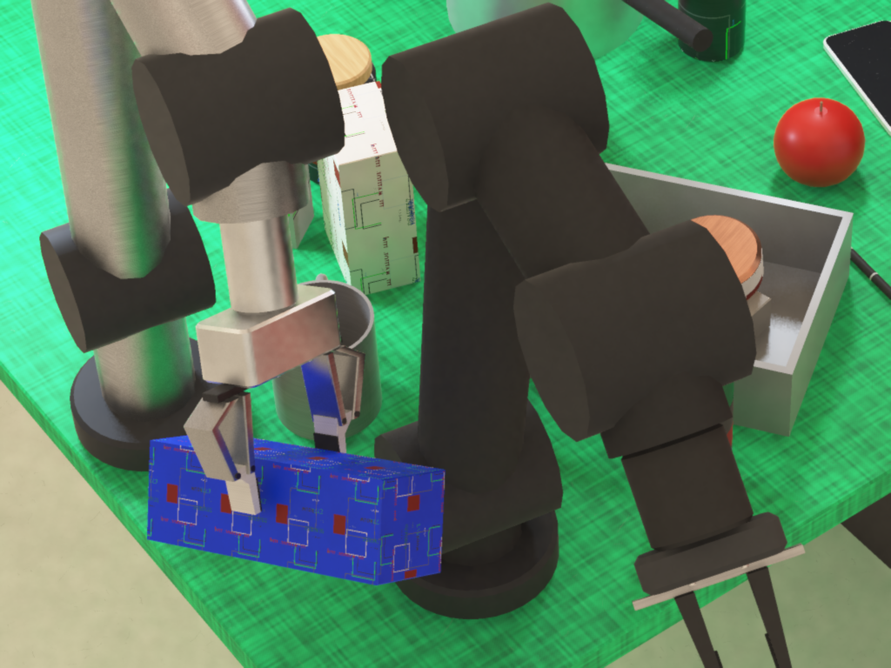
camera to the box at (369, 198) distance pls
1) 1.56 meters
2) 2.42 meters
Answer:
2
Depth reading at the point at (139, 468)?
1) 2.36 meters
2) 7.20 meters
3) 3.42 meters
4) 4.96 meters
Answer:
1
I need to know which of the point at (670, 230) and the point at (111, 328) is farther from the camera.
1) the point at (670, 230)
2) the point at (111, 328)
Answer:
2
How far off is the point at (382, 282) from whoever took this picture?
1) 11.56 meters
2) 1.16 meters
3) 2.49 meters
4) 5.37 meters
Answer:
3
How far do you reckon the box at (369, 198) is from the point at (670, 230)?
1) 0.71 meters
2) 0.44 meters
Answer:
1
